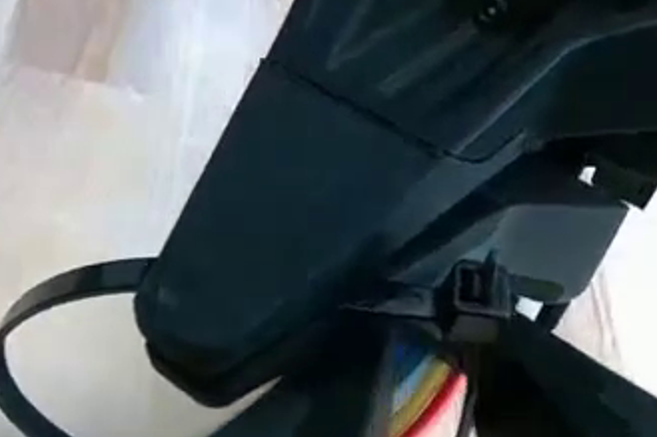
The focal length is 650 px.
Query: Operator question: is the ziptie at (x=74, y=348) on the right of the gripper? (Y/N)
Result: N
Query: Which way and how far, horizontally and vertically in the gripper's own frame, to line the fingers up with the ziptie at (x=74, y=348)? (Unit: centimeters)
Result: 8.1 centimetres left, then 2.8 centimetres down
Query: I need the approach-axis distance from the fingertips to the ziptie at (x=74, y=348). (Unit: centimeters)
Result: 3.5 centimetres
